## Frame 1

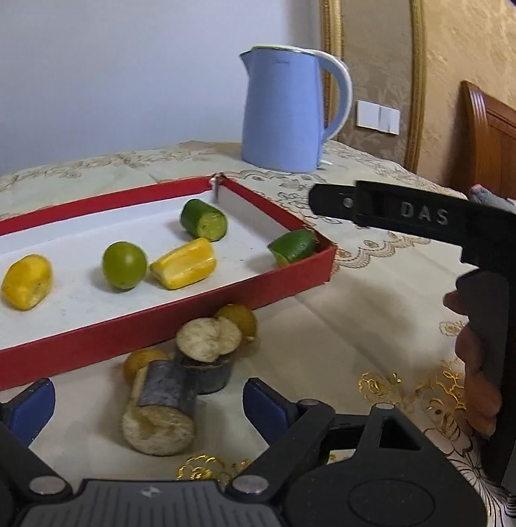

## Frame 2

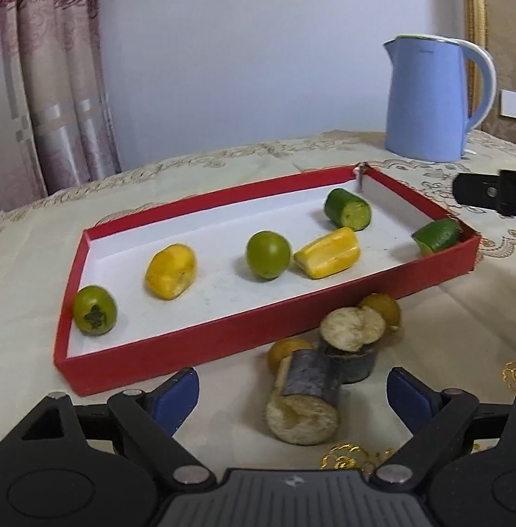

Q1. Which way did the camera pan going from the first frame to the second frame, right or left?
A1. left

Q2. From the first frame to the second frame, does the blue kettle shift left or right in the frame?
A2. right

